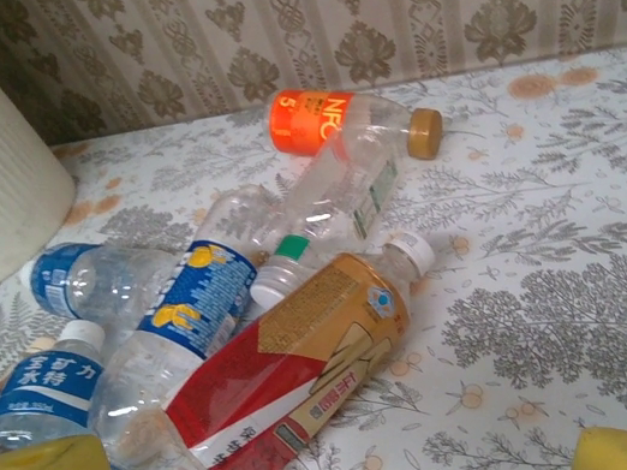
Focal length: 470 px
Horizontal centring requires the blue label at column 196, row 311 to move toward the right.
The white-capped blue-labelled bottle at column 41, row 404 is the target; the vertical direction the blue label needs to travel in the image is down.
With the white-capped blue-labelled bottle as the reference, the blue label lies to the right in the picture.
